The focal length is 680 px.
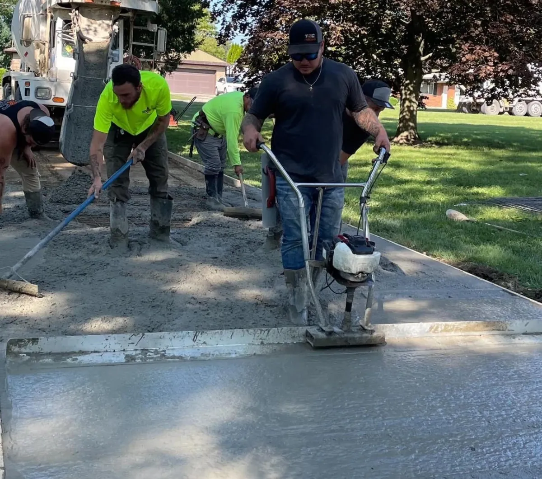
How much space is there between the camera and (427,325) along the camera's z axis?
14.4ft

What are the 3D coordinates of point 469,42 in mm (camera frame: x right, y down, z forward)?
(4808, -4765, 16391)

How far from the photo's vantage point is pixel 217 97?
7887 mm

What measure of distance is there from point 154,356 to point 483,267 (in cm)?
361

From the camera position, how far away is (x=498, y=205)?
31.0ft

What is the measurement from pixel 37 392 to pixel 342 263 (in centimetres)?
176

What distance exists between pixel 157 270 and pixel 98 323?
3.55ft

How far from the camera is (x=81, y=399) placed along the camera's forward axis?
11.1ft

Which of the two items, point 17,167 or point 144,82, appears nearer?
point 144,82

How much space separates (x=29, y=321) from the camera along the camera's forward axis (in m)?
4.43

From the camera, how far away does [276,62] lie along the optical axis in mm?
17672

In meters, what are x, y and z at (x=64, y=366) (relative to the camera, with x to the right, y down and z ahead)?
(-1.14, 0.70, 3.74)

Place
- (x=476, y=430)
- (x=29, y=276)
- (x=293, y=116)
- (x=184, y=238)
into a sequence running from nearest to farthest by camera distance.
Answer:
(x=476, y=430), (x=293, y=116), (x=29, y=276), (x=184, y=238)

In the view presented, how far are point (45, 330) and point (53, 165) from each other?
8.79 m

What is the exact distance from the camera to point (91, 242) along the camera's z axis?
6.19 m

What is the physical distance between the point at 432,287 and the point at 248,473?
3.17 m

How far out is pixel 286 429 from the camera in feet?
10.4

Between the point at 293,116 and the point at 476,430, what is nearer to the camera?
the point at 476,430

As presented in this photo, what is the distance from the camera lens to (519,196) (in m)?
10.4

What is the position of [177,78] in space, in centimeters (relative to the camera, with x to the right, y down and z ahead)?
(-920, -1576, 6656)

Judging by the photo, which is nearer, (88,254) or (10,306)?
(10,306)

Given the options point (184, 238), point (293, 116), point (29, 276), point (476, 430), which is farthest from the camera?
point (184, 238)

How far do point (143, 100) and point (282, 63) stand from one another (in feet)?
41.5
